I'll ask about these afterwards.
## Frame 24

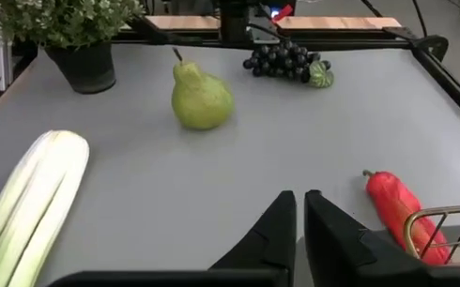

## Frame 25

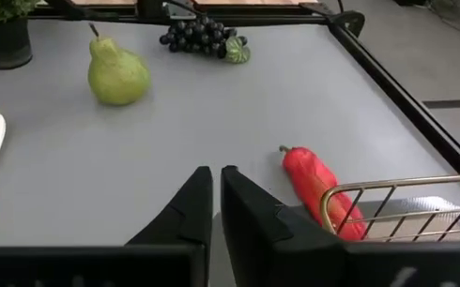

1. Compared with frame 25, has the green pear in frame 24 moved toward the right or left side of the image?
right
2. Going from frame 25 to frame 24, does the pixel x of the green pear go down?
no
